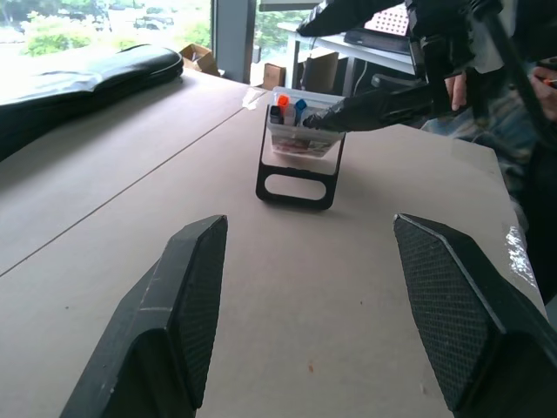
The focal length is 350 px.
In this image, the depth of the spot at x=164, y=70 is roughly 545 mm.
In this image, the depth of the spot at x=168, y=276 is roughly 67 mm.
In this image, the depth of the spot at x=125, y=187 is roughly 335 mm.
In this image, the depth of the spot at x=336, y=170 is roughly 330 mm.
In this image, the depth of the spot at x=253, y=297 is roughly 246 mm.
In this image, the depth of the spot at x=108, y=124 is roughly 435 mm.
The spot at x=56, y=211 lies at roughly 296 mm from the camera.
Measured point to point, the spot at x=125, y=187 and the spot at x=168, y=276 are 299 mm apart.
